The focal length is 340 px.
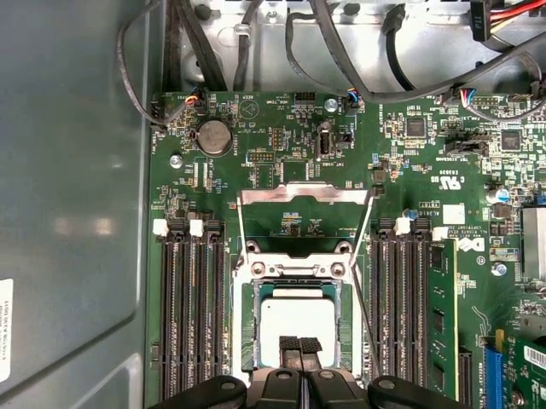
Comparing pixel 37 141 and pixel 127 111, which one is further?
pixel 127 111

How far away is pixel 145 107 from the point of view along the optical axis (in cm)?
20.0

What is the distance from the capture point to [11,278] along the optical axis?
0.102 metres

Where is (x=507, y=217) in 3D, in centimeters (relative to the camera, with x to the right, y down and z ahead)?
(14.0, 0.5, 19.9)

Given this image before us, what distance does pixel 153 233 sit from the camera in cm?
20.2

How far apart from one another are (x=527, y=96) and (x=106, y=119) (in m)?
0.241

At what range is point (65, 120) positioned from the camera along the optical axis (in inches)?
5.04

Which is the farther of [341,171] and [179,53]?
[179,53]

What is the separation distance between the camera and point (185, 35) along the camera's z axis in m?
0.226

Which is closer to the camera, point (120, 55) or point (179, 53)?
point (120, 55)

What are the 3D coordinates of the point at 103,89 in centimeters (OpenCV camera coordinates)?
(-7.9, -5.6, 15.6)

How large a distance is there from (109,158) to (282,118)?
101 mm

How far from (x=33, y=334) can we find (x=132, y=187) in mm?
95

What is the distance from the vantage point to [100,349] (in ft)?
0.508

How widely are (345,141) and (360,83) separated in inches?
1.33

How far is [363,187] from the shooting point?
199mm

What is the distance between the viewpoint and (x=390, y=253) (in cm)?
19.9

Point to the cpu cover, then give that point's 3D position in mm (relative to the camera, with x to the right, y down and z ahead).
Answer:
(303,194), at (18, -8, 198)
